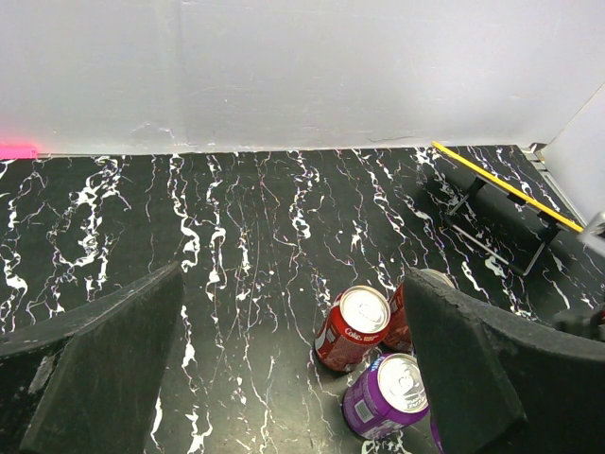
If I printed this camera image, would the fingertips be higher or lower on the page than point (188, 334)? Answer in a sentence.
The fingertips are higher in the camera image.
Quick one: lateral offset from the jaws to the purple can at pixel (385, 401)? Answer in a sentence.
The side offset from the fingertips to the purple can at pixel (385, 401) works out to 3.2 inches right.
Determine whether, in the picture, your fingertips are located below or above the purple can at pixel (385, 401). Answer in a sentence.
The fingertips appear above the purple can at pixel (385, 401) in the picture.
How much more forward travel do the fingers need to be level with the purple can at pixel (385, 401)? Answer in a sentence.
The approach depth from the fingertips to the purple can at pixel (385, 401) is about 0.6 inches.
